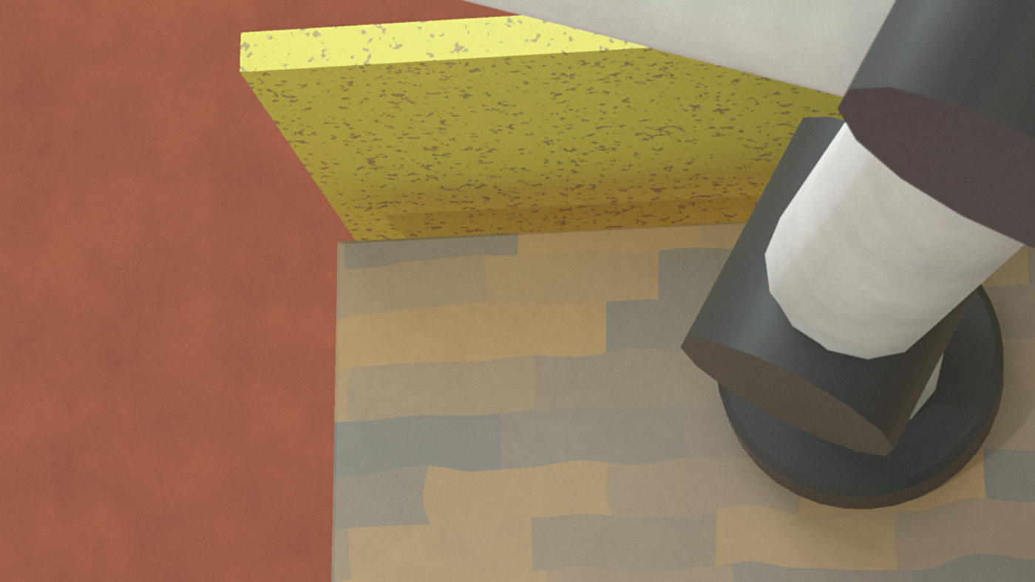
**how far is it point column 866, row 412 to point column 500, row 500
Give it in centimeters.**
27cm

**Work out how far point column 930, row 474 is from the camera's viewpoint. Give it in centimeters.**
149cm

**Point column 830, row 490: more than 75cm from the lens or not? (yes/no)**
yes

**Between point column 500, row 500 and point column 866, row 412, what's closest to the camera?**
point column 866, row 412

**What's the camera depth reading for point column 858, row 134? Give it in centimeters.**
97cm

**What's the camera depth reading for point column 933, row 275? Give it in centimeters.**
116cm

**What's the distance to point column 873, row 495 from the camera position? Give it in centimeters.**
149cm

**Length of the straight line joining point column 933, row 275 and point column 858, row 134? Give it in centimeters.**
20cm

